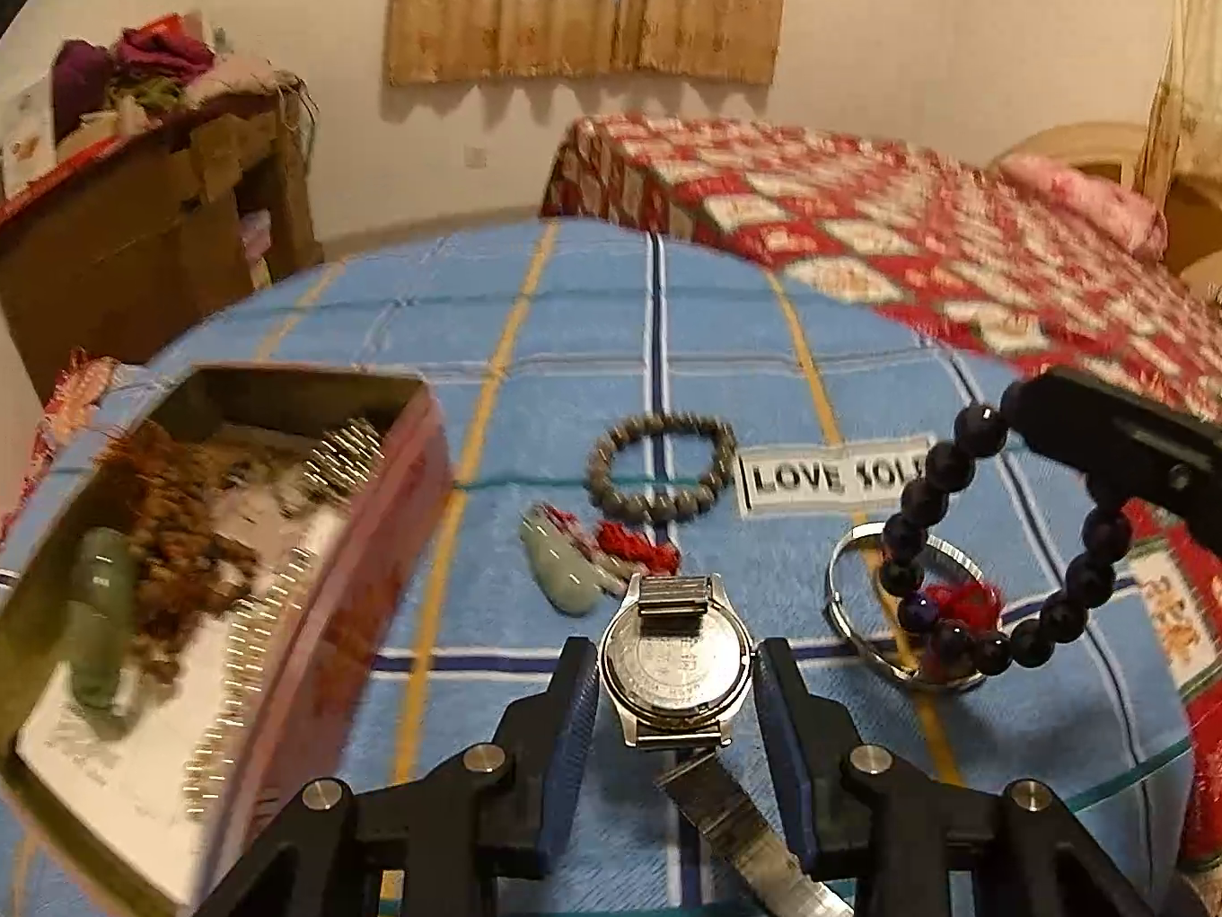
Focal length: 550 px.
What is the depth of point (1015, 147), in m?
1.643
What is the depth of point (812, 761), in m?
0.078
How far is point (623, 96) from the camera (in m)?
1.697
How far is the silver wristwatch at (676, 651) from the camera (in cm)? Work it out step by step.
Physical size ≈ 3.9 cm
Endpoints: (676, 575), (678, 746)
Apparent size = sqrt((678 - 676)^2 + (746 - 575)^2) = 171 px
Distance from the camera = focal length * physical size / apparent size = 550 * 3.9 / 171 = 12.5 cm
